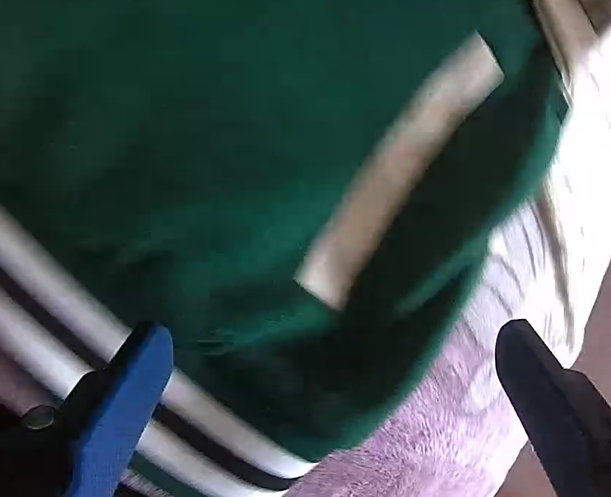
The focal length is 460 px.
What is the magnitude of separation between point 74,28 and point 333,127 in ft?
0.368

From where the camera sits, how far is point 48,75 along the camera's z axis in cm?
13.0

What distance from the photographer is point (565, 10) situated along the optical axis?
0.248 meters

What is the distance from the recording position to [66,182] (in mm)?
143

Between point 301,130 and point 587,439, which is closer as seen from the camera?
point 587,439

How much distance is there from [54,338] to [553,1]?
34.0 cm

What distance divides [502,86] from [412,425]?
22.7 cm

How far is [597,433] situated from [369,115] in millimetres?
161

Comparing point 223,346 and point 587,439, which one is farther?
point 223,346

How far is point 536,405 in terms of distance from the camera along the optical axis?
0.091 meters

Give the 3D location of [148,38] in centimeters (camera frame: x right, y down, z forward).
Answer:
(-5.8, -7.4, 14.4)

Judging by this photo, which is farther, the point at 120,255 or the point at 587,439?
the point at 120,255

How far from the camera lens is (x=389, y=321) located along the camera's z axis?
21.2cm

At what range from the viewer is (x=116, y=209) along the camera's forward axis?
6.00 inches

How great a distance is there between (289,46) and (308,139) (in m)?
0.039

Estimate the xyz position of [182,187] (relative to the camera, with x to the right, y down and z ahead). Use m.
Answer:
(-0.044, -0.021, 0.159)

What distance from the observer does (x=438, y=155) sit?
21.7cm

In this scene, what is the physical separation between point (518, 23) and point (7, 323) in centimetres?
31.4

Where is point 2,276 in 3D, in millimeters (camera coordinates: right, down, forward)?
(-111, 14, 140)

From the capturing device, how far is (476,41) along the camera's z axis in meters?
0.221

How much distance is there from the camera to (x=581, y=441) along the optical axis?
7.0cm
